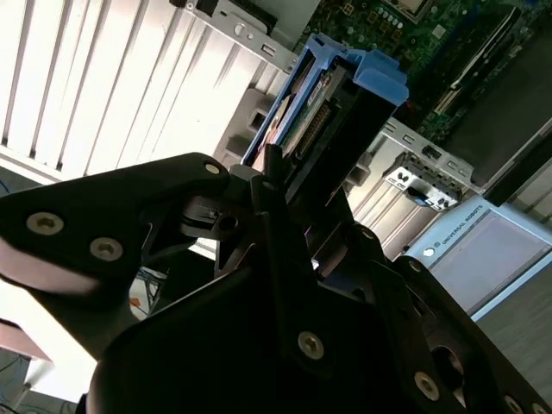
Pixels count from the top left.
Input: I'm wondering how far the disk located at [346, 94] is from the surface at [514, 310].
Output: 229.2cm.
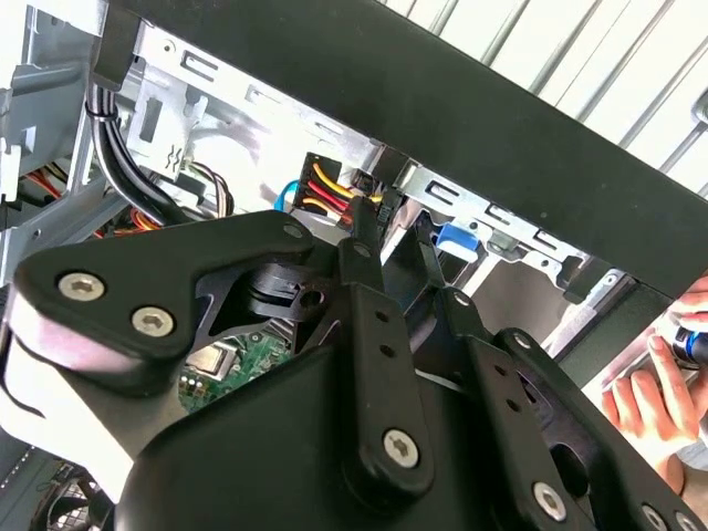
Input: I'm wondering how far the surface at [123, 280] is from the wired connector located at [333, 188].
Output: 11.1cm.
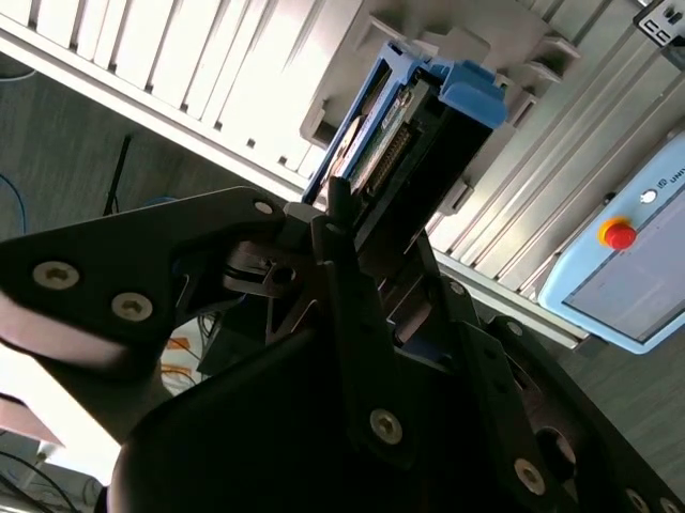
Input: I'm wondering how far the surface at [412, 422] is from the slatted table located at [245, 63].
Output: 44.3cm.
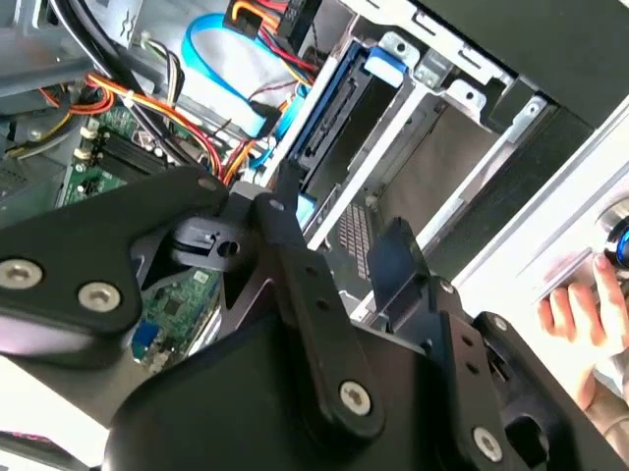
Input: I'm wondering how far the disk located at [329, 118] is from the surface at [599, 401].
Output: 58.6cm.
